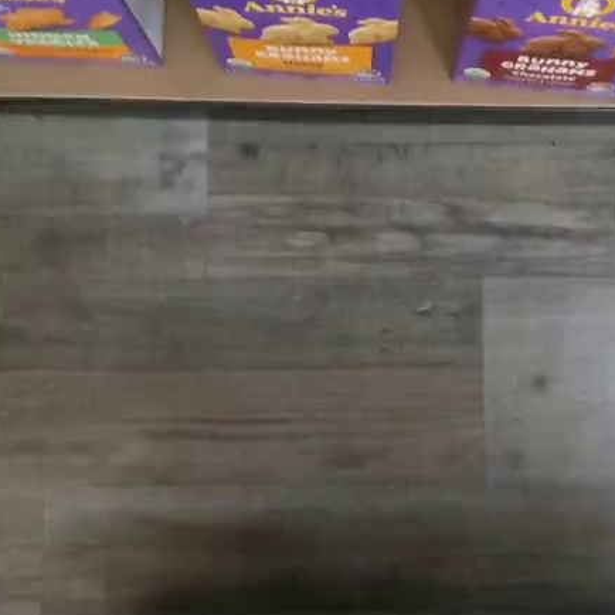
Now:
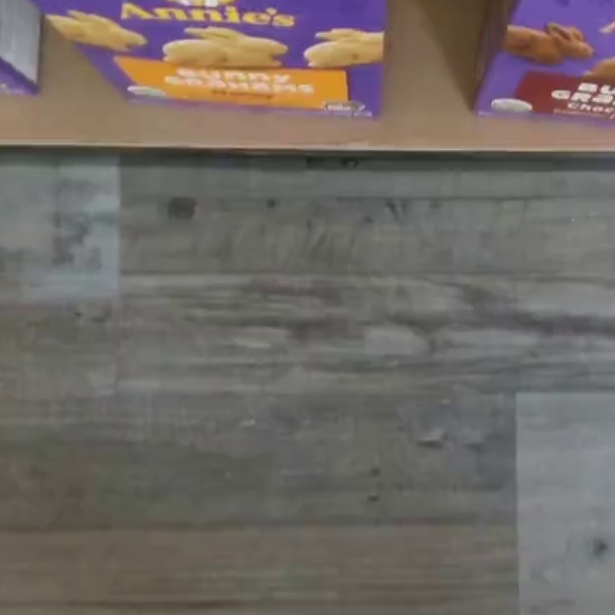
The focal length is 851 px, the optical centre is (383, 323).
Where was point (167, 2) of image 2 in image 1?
[276, 1]
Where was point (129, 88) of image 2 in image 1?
[228, 60]
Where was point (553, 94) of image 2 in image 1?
[502, 64]
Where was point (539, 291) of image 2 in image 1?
[498, 207]
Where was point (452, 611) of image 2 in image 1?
[438, 427]
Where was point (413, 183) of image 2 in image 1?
[410, 132]
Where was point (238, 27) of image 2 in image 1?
[312, 17]
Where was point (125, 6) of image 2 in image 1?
[249, 3]
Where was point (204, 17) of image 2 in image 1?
[294, 11]
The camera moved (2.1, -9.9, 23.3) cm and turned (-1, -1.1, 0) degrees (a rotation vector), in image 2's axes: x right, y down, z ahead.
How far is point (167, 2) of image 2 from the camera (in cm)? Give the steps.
In image 1: (276, 1)
Lens distortion: small
Without the rotation = (276, 1) rotated by (1, 1.1, 0) degrees = (292, -15)
Disparity in x = 292 - 167 = 125 px
Pixels from centre = 292 - 383 = -91 px
Depth = (focal length * move right - pixels from centre * move ahead) / disparity = (851 * 2.1 - (-91) * 23.3) / 125 = (1787.1 - (-2120.3)) / 125 = 3907.4 / 125 = 31.3 cm
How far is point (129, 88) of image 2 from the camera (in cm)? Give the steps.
In image 1: (228, 60)
Lens distortion: small
Without the rotation = (228, 60) rotated by (1, 1.1, 0) degrees = (244, 45)
Disparity in x = 244 - 129 = 115 px
Pixels from centre = 244 - 383 = -139 px
Depth = (focal length * move right - pixels from centre * move ahead) / disparity = (851 * 2.1 - (-139) * 23.3) / 115 = (1787.1 - (-3238.7)) / 115 = 5025.8 / 115 = 43.7 cm
